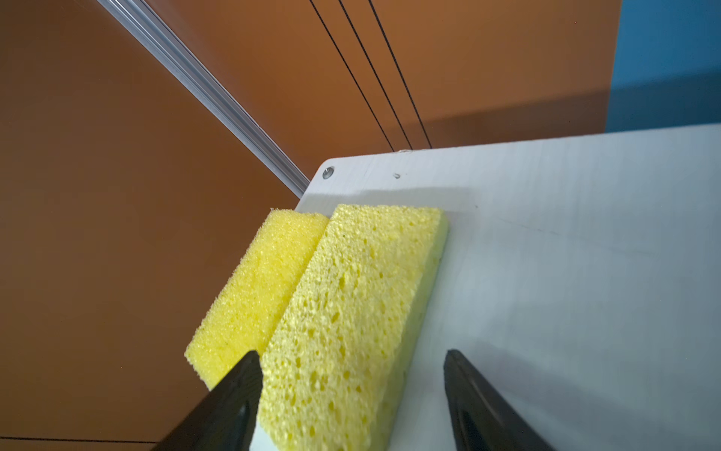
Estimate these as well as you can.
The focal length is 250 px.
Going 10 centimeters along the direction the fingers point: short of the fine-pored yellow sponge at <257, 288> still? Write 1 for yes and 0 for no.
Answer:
0
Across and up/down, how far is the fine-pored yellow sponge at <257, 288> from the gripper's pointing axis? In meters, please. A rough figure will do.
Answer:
0.06 meters left, 0.03 meters down.
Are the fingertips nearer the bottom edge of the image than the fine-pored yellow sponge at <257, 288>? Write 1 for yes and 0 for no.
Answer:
1.
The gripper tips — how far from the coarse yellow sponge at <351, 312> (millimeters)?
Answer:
Approx. 30 millimeters.
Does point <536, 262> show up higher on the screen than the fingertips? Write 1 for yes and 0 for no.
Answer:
1.
